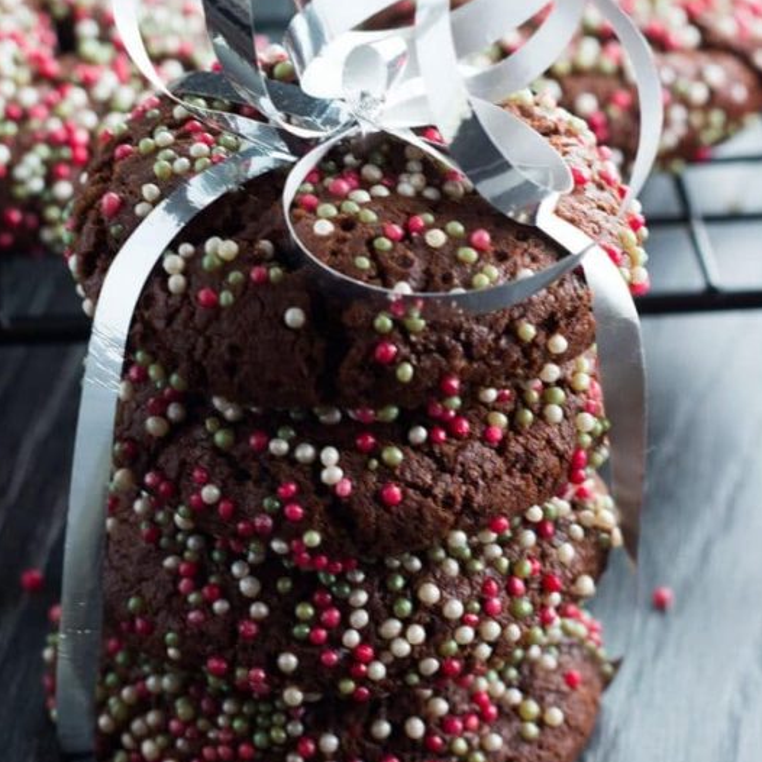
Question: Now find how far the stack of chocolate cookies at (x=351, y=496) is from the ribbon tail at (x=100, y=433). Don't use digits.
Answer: three centimetres

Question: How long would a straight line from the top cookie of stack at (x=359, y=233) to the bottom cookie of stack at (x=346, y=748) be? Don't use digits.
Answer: seven centimetres

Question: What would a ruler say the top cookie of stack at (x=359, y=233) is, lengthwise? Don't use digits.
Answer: six centimetres

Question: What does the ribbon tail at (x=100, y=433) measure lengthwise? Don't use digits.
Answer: seven centimetres

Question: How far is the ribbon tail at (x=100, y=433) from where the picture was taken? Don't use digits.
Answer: thirty-one centimetres

